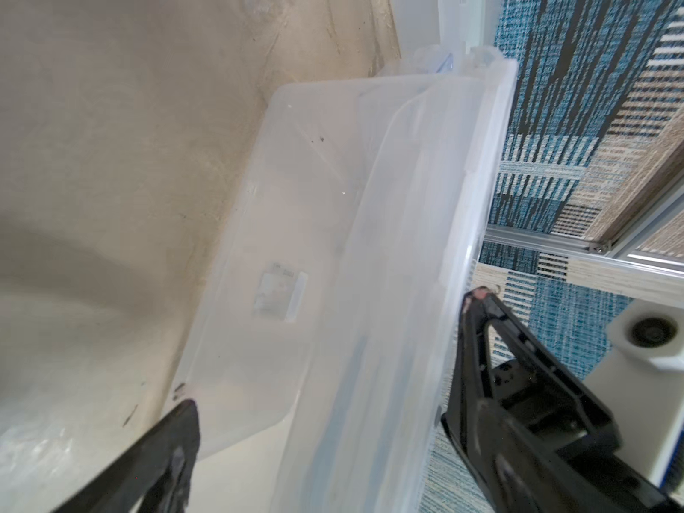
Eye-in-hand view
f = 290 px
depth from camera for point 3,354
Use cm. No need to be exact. about 8 centimetres
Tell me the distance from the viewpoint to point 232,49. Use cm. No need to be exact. about 12 centimetres
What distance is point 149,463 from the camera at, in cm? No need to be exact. about 7 centimetres
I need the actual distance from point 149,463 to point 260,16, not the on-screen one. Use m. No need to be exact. about 0.16 metres
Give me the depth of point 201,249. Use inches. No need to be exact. about 5 inches
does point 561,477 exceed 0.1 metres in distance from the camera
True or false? false
